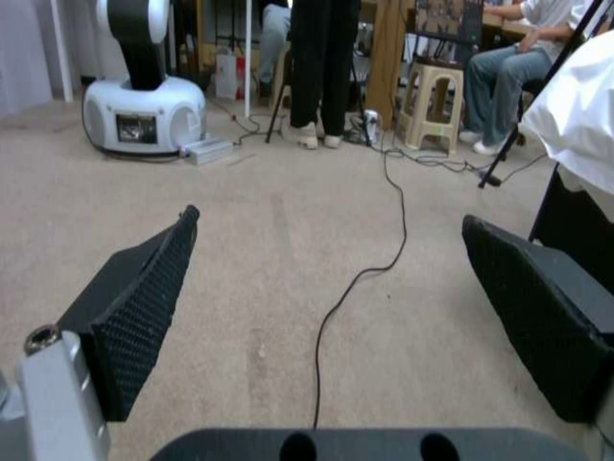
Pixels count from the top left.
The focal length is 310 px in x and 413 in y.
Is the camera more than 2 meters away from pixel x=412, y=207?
no

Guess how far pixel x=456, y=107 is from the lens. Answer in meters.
2.220 meters

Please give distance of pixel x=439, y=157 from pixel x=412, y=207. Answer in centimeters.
91.4 centimeters

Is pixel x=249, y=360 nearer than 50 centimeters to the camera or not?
no

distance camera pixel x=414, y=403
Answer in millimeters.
639 millimeters

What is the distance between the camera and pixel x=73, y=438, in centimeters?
5.4 centimeters

